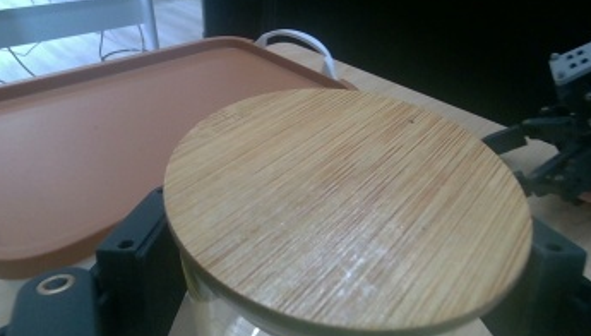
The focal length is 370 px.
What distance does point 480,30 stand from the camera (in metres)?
0.902

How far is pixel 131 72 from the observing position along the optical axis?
0.307 m

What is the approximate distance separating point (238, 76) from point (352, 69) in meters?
0.316

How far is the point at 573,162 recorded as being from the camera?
286 millimetres

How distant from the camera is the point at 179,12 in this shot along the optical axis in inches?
114.90

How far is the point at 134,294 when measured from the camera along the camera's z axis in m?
0.065

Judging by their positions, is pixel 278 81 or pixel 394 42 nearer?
pixel 278 81

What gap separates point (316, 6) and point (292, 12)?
5.42 inches

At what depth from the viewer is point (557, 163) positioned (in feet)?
0.976

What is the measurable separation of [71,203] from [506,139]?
39.3 centimetres

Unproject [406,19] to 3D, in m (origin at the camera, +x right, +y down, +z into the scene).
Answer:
(0.307, -0.409, 1.044)

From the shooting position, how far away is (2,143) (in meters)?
0.216

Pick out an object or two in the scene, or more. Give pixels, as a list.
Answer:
- round bamboo lid [348,213]

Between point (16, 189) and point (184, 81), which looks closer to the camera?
point (16, 189)

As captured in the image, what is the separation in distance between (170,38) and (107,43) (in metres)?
0.399

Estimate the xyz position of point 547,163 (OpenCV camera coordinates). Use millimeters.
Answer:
(206, -3, 307)

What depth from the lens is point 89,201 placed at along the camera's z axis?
0.184 metres

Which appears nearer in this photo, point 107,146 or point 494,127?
point 107,146
